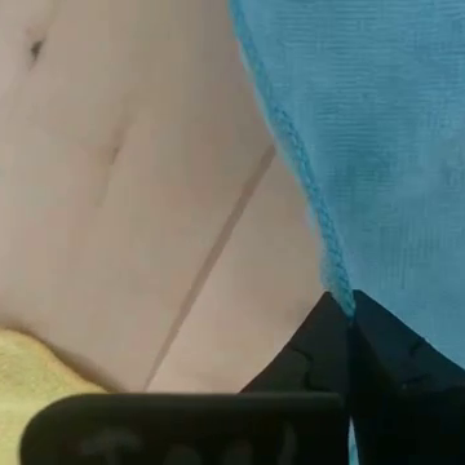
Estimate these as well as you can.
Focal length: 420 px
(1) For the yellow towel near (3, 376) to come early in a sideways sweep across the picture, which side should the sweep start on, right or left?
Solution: left
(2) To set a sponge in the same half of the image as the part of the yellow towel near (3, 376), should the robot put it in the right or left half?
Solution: left
